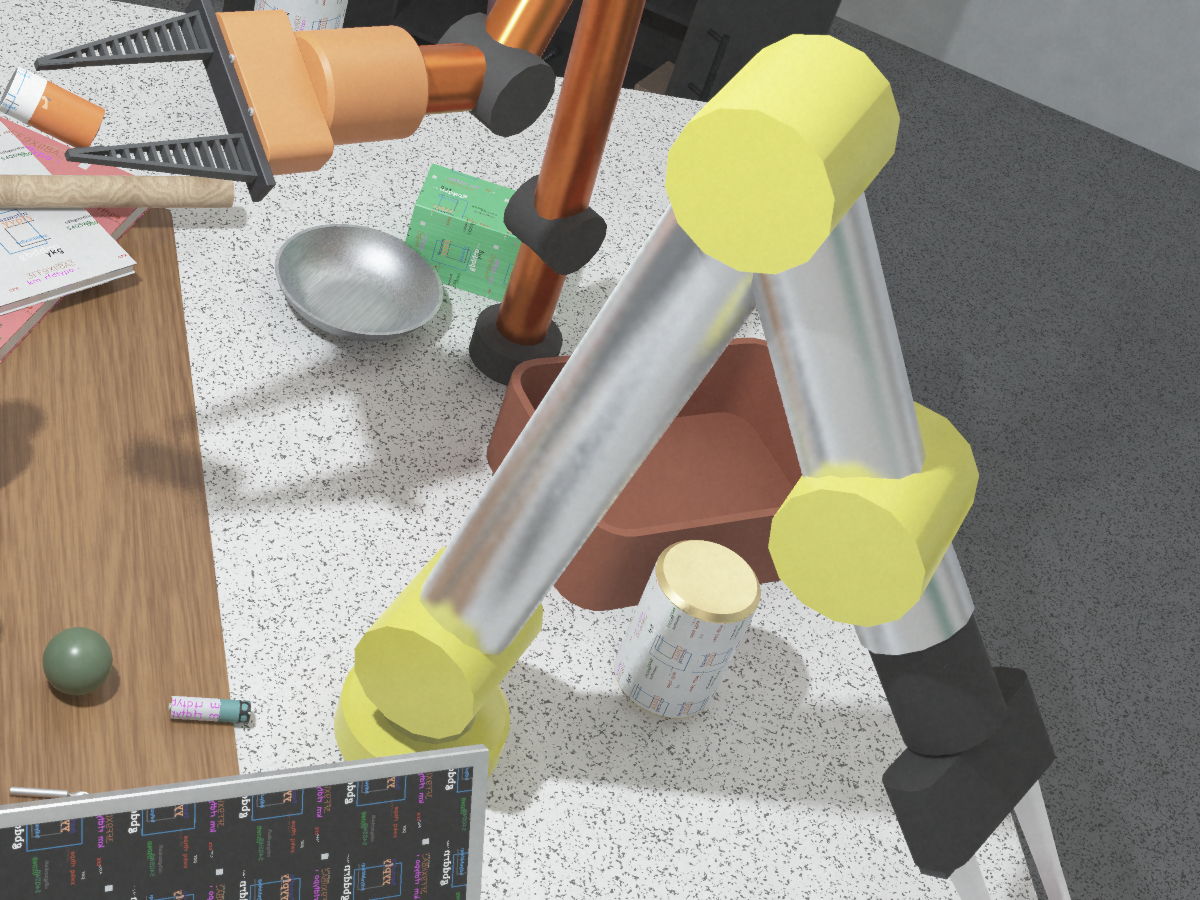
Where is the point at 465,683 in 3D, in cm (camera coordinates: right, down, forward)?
(-8.0, 14.0, 120.0)

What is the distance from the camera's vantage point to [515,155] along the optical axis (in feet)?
6.008

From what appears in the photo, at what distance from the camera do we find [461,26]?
4.086ft

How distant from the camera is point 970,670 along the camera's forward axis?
3.517 ft

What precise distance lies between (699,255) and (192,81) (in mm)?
927

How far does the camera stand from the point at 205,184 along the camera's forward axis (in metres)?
1.589

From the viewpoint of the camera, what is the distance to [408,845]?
1083mm

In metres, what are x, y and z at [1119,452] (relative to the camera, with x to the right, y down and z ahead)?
(0.837, 0.004, 3.236)

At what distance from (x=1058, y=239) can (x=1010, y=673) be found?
263.4 cm

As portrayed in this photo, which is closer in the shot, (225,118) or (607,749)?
(225,118)

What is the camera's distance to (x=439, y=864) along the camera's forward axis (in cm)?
109.4

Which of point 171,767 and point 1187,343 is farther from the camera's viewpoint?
point 1187,343

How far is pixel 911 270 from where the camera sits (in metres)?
3.449

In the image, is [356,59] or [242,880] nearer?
[242,880]

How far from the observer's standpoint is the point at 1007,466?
10.269ft

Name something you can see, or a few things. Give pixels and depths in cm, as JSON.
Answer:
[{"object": "ball", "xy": [77, 661], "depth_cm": 123.9}, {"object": "bowl", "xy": [358, 282], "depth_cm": 163.3}]

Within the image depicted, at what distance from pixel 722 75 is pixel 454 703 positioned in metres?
1.754

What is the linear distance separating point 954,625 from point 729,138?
0.990ft
